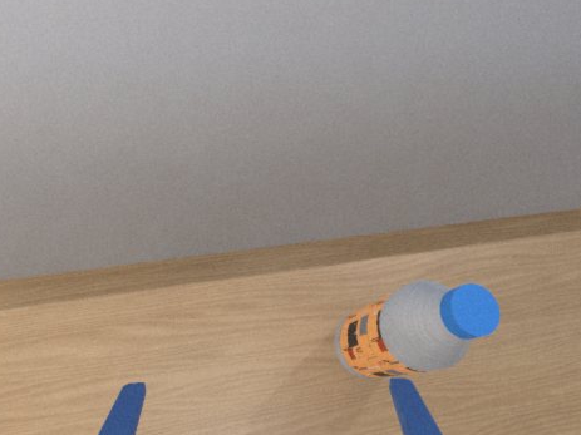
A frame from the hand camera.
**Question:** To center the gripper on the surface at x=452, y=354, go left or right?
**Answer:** right

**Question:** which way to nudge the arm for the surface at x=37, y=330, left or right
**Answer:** left

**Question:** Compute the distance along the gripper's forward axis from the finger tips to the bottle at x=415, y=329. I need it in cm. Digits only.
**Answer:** 12.5

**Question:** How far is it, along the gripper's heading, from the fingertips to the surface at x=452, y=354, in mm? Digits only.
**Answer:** 117

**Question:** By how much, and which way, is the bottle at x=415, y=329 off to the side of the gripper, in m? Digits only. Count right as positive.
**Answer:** +0.094

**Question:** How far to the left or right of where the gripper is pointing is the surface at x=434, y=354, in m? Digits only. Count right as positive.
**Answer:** +0.105

